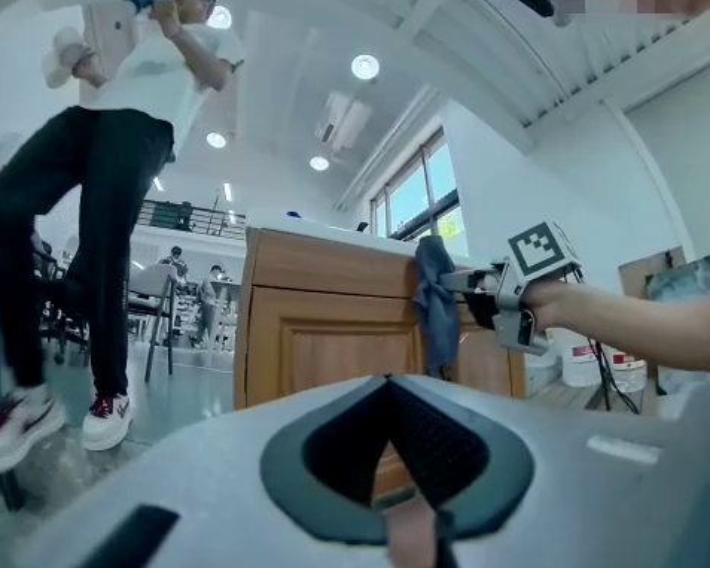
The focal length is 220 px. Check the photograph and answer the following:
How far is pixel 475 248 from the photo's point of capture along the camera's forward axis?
9.309 feet

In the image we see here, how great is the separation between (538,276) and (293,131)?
7334 mm

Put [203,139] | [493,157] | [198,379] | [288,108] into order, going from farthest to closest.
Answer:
[203,139] → [288,108] → [493,157] → [198,379]

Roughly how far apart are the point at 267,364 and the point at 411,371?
204 millimetres

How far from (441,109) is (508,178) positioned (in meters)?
2.448

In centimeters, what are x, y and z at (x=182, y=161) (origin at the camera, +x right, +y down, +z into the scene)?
(-544.7, -362.0, 554.9)

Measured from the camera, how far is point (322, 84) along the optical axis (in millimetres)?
4193

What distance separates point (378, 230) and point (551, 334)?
17.630ft

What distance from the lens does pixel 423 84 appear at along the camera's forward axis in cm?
371.5

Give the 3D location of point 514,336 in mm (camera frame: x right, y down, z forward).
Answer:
(195, 68, 236)

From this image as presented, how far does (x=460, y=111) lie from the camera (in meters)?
3.041

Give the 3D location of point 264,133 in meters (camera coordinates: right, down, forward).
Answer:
(-2.822, -4.417, 5.716)

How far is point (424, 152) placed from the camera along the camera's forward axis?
174.60 inches

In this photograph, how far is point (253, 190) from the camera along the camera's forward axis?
6.448 metres

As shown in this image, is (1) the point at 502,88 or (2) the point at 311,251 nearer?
(2) the point at 311,251

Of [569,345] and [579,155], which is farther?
[579,155]

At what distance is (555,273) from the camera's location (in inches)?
7.55

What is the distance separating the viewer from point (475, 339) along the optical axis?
0.393 m

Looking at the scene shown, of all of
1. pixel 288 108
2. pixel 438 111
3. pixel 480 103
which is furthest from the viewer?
pixel 288 108

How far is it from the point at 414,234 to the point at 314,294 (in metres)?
4.654

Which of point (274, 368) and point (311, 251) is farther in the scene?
point (311, 251)

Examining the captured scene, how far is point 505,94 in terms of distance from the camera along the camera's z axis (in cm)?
156.7

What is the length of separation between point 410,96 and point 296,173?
4.360 meters
